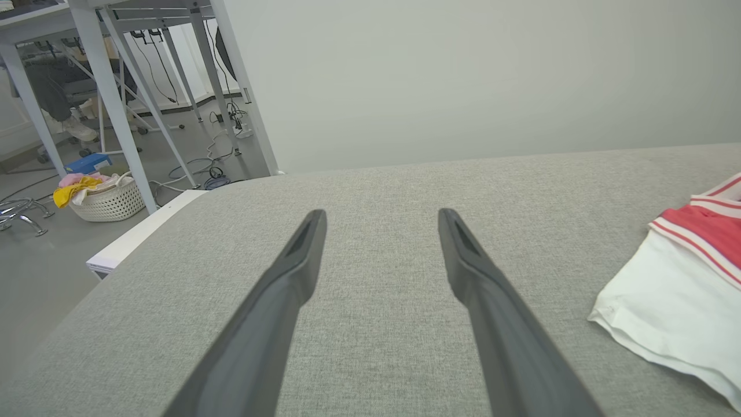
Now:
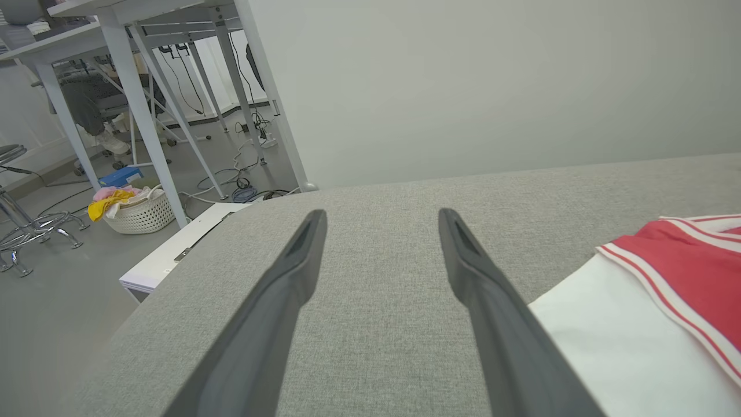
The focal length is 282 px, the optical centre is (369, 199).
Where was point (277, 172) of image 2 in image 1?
[251, 163]
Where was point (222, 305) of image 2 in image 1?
[186, 270]
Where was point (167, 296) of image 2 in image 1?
[134, 265]
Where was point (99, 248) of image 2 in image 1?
[64, 236]
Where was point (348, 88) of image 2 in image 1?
[317, 80]
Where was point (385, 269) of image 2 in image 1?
[334, 237]
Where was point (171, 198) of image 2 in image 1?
[140, 186]
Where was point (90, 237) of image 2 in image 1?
[54, 225]
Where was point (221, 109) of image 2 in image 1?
[195, 98]
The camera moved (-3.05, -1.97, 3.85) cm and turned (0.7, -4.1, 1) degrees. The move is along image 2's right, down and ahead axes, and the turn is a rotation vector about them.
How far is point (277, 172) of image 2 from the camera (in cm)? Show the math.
Match in image 1: (251, 163)
Lens distortion: small
Corrected for the turn = (251, 163) rotated by (-0.7, 4.1, -1) degrees = (274, 169)
Disparity in x = 274 - 277 = -3 px, too small to triangulate
Depth: about 149.8 cm
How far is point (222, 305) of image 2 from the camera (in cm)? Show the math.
Match in image 1: (186, 270)
Lens distortion: small
Corrected for the turn = (186, 270) rotated by (-0.7, 4.1, -1) degrees = (214, 274)
Disparity in y = 274 - 305 = -31 px
Pixels from centre = 274 - 199 = 75 px
Depth = (focal length * move down - pixels from centre * move ahead) / disparity = (282 * (-1.97) - 75 * 3.85) / (-31) = (-555.54 - 288.75) / (-31) = -844.29 / (-31) = 27.2 cm
